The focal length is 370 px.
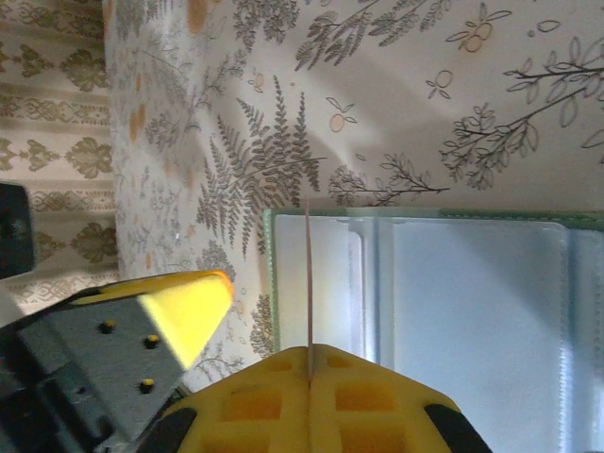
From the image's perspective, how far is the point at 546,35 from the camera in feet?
0.315

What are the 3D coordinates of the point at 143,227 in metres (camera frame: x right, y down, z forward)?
(-0.189, 0.002, 0.431)

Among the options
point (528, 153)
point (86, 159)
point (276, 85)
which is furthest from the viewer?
point (86, 159)

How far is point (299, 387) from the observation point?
2.77 inches

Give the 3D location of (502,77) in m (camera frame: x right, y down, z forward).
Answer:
(0.057, -0.043, 0.105)

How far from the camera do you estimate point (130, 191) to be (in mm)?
471

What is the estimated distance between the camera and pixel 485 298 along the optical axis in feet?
0.362

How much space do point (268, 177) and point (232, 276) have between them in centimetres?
8.2

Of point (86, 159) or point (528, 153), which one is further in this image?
point (86, 159)

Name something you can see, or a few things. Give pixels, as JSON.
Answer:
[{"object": "credit card", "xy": [309, 274]}]

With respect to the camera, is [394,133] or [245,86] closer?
[394,133]

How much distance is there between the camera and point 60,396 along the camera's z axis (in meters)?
0.141

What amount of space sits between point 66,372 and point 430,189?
0.152 m

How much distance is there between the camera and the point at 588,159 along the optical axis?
91 mm

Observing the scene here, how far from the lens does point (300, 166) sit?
184mm

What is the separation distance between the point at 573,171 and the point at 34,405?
0.626 ft

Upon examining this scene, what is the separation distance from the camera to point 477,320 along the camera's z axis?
11.3 centimetres

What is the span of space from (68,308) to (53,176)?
0.544m
